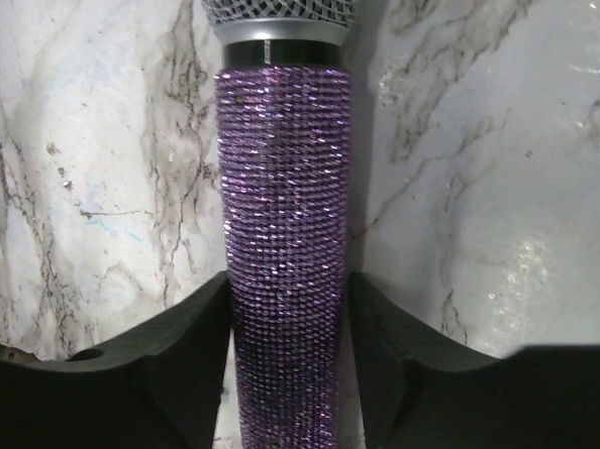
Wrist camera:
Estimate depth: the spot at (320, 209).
12cm

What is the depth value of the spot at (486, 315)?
14cm

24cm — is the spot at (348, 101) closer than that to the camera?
Yes

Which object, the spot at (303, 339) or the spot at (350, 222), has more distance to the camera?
The spot at (350, 222)

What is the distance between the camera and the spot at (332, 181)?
12cm

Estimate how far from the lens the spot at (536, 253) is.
13cm

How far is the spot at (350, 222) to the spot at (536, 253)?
6cm

